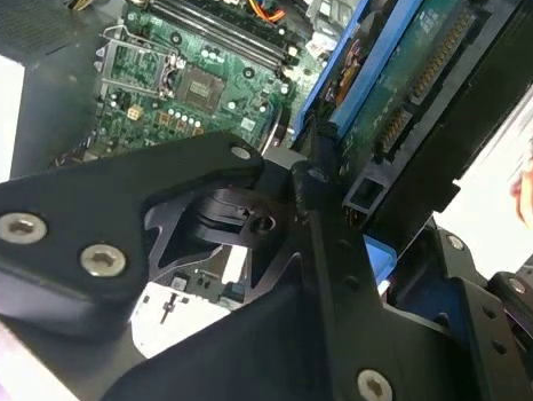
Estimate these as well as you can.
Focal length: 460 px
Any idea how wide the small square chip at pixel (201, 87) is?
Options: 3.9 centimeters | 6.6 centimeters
3.9 centimeters
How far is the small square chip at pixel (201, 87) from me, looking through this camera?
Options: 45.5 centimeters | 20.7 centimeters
45.5 centimeters
